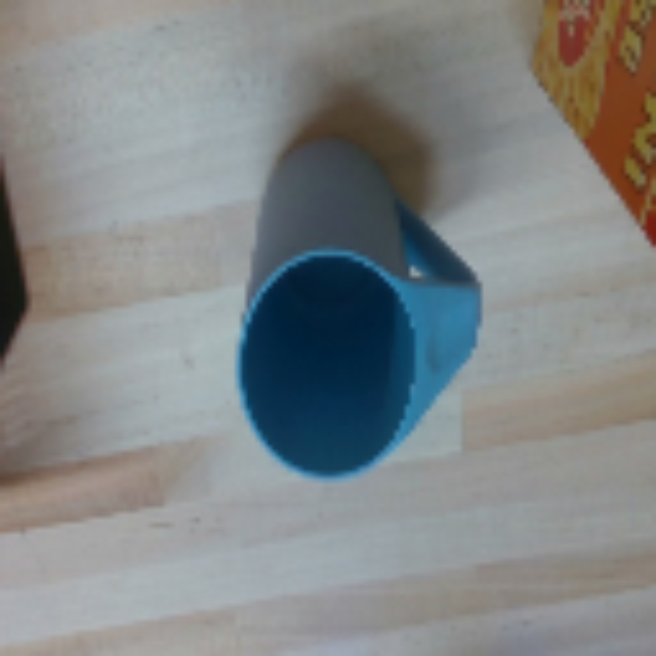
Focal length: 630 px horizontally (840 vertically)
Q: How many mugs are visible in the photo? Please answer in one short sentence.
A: There is one mug.
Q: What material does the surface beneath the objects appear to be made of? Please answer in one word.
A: Wood
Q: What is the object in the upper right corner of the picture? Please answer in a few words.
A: An orange printed package
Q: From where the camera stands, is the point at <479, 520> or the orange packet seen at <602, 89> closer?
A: The orange packet seen at <602, 89>
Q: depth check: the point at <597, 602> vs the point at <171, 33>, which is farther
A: The point at <597, 602>
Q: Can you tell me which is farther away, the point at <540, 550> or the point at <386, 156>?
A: The point at <540, 550>
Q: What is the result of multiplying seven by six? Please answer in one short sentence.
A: Seven multiplied by six is forty-two.
